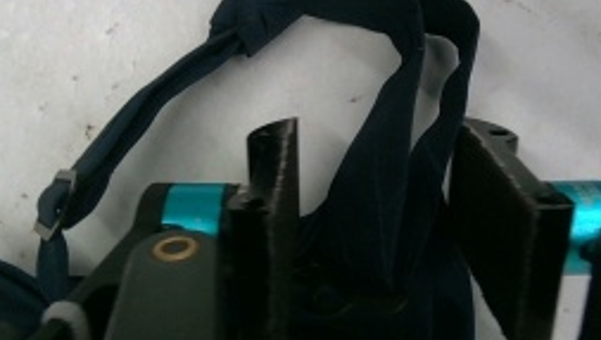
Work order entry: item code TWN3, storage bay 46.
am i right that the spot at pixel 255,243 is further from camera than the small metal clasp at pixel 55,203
no
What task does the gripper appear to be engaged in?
The gripper appears to be handling or reaching for a dark fabric item with straps.
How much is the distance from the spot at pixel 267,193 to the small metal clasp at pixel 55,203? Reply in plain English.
Roughly 50 millimetres.
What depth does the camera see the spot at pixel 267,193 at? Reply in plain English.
Around 72 millimetres.
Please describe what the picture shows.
The picture shows a dark navy fabric item with straps and a small buckle lying on a pale surface, with the black and teal jaws of a gripper positioned around part of it.
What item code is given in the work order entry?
TWN3
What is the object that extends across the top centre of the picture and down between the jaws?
It is a dark navy fabric strap or band, which appears to be part of a larger cloth item.
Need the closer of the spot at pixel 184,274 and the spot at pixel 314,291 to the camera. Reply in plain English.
Looks like the spot at pixel 184,274.
